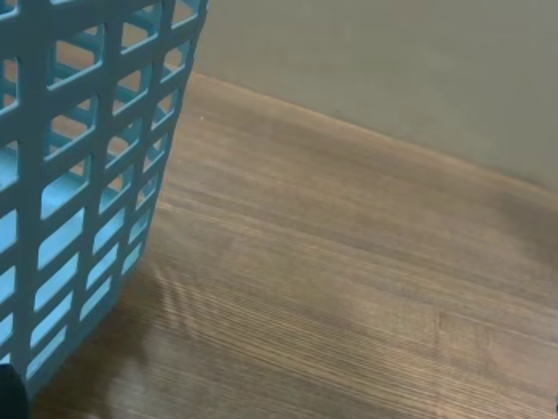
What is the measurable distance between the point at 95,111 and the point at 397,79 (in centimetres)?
46.1

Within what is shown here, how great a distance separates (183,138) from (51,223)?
1.081ft

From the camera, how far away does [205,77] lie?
2.014ft

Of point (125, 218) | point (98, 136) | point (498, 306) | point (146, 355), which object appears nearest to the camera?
point (98, 136)

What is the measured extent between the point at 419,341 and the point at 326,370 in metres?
0.077

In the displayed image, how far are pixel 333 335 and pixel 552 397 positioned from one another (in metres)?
0.153

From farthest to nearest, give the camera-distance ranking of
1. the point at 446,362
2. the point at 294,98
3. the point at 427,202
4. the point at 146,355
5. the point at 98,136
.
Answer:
the point at 294,98
the point at 427,202
the point at 446,362
the point at 146,355
the point at 98,136

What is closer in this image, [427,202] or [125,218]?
[125,218]

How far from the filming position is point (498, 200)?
1.780 feet

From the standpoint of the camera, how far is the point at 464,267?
0.433 m

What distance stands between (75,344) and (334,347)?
0.503 ft

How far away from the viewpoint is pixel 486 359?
352 millimetres

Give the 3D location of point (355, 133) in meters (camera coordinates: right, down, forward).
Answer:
(0.088, -0.086, 0.588)

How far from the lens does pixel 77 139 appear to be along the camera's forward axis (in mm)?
165

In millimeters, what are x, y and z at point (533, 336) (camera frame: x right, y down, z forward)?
(191, 96, 382)

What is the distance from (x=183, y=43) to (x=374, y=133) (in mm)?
413

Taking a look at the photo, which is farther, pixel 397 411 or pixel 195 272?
pixel 195 272

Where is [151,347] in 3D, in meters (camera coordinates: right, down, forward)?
(-0.072, 0.079, 0.298)

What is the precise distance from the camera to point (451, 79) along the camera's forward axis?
0.561 m

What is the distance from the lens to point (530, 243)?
489mm

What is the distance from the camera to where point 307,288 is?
1.209 feet

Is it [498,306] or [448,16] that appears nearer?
[498,306]

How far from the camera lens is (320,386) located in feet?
0.996
